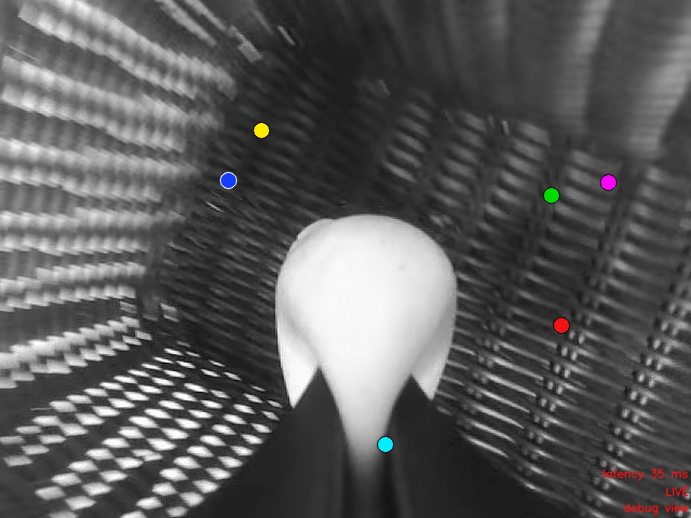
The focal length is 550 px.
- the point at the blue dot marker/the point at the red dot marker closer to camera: the point at the red dot marker
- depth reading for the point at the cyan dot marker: 8 centimetres
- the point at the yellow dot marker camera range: 22 centimetres
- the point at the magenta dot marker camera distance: 18 centimetres
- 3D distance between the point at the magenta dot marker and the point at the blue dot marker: 14 centimetres
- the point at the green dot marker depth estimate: 19 centimetres
